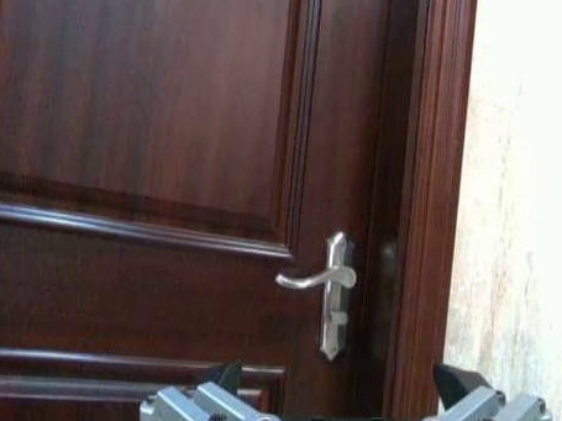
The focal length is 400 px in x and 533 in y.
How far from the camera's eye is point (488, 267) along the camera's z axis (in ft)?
1.845

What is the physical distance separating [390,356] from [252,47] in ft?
1.268

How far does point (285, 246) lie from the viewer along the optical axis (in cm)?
60.8

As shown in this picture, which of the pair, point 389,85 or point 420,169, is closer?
point 420,169

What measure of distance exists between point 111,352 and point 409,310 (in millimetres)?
403

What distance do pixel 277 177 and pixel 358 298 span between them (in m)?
0.186

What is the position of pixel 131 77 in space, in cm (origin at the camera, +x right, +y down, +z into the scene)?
(-20.2, -13.6, 57.8)

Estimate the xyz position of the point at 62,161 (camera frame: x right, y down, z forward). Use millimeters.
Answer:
(-285, -48, 559)

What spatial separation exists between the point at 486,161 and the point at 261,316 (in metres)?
0.371

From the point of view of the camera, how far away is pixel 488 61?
573 millimetres

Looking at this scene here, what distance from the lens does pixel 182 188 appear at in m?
0.586

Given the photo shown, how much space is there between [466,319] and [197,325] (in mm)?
385

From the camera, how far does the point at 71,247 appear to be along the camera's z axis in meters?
0.554

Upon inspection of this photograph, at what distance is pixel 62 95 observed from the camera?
0.562 m

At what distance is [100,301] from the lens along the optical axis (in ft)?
1.833

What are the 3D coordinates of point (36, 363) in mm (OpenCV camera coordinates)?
(-315, 150, 544)

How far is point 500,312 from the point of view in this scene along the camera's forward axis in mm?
564

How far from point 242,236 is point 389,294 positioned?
22.1 cm

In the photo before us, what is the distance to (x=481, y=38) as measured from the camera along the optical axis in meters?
0.572

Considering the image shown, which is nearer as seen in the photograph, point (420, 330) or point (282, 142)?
point (420, 330)
